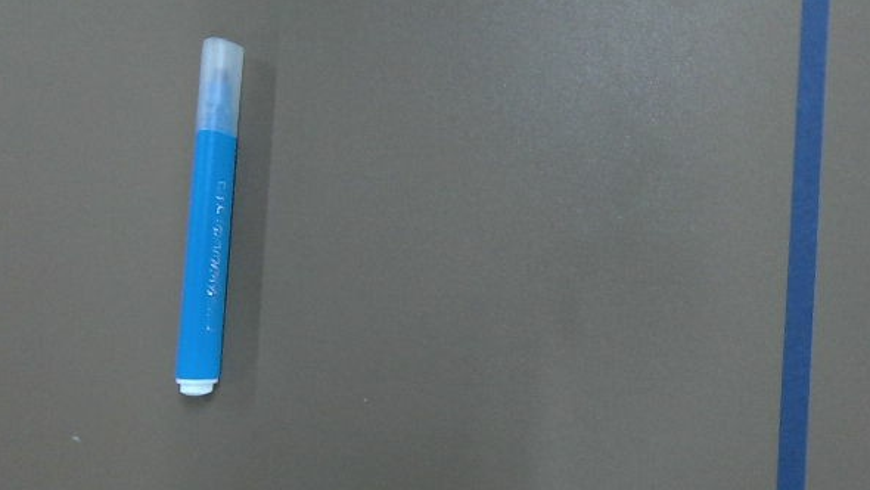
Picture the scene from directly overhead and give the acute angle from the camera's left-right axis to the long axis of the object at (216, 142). 87°
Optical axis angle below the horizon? 82°
